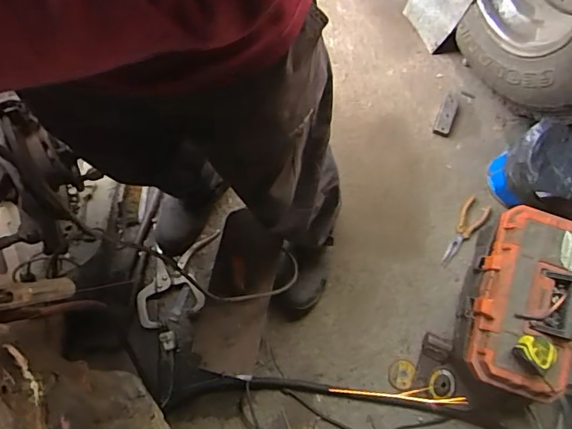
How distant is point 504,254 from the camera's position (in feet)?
3.571

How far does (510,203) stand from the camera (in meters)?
1.228

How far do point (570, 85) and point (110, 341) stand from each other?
3.703ft

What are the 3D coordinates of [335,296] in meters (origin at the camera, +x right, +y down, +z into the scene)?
(0.120, 0.200, 1.191)

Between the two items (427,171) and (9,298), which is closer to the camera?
(9,298)

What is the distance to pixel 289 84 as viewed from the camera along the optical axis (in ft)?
1.740

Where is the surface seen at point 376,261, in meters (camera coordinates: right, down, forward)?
(0.234, 0.121, 1.267)

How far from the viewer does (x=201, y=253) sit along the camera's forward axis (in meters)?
1.226

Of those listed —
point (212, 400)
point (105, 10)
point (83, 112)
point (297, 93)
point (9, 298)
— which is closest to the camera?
point (105, 10)

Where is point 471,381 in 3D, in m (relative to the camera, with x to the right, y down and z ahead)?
(0.459, 0.414, 1.224)

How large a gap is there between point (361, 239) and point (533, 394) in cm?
51.5

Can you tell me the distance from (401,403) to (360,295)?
0.895ft

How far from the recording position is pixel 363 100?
4.373 ft

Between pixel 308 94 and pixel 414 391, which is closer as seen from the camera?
pixel 308 94

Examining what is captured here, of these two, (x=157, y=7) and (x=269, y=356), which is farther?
(x=269, y=356)

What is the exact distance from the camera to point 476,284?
3.647ft

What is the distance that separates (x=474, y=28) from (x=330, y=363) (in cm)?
90.4

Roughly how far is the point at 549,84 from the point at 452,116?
0.929 feet

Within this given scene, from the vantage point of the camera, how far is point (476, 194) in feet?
4.213

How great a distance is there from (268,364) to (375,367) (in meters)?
0.268

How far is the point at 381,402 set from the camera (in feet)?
3.926

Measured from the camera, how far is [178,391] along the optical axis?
3.882ft

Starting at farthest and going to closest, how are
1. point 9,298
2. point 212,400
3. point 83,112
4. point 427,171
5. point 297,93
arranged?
point 427,171, point 212,400, point 83,112, point 297,93, point 9,298
